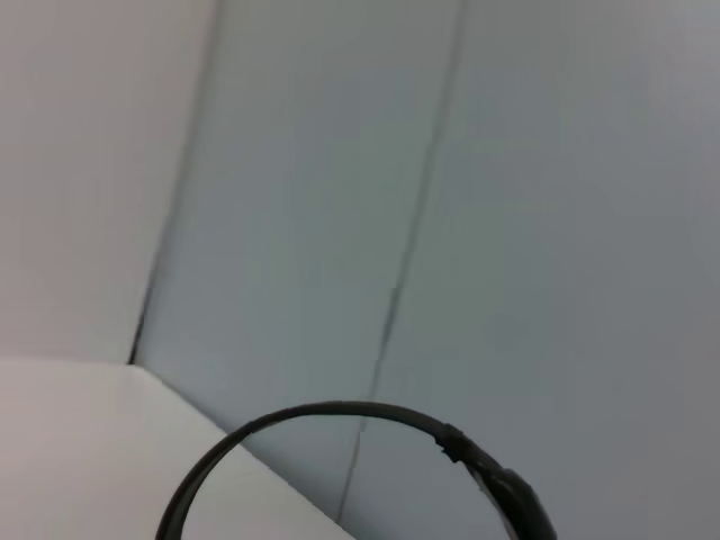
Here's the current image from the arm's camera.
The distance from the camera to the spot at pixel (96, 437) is 602 millimeters.
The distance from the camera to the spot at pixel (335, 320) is 620 millimeters.
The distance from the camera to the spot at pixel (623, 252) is 431 millimeters.
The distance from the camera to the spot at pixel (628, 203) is 433 millimeters.
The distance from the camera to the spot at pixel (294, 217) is 677 millimeters.
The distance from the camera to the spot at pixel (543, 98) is 492 millimeters.
